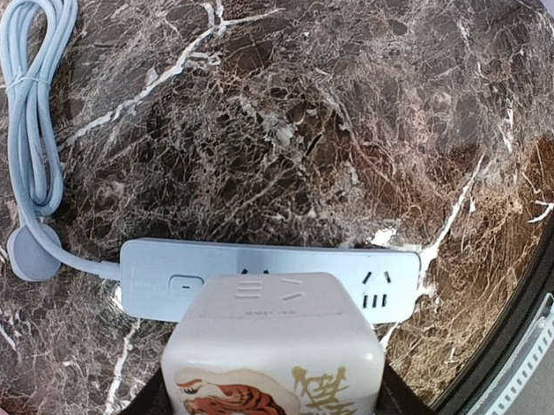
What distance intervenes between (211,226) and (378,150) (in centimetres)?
11.9

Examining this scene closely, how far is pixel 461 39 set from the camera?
8.18 inches

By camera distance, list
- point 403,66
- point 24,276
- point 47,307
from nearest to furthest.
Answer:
point 24,276, point 47,307, point 403,66

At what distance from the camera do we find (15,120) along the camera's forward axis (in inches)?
5.23

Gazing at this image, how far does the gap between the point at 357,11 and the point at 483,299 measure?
25.5cm

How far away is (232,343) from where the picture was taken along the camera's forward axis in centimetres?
6.5

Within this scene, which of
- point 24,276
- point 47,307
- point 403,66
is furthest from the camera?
point 403,66

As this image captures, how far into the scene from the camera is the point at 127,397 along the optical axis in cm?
6.0

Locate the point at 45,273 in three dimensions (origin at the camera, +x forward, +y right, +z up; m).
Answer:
(0.143, -0.140, -0.040)

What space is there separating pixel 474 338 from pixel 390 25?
0.271 metres

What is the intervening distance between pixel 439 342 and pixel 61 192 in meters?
0.292

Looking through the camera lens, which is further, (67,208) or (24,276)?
(67,208)

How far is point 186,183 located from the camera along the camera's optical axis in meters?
0.177

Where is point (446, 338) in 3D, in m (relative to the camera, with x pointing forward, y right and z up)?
(0.203, 0.137, -0.105)

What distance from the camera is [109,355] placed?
0.168 metres

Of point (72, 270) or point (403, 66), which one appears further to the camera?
point (403, 66)

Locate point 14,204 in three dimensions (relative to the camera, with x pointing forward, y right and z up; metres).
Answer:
(0.158, -0.186, 0.002)

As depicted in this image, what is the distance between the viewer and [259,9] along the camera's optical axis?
0.600 feet

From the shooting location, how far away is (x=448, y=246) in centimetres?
20.2

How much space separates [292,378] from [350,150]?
0.156m

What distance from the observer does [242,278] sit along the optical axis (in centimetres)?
11.1

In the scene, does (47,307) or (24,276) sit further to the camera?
(47,307)

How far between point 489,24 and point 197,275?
345 mm
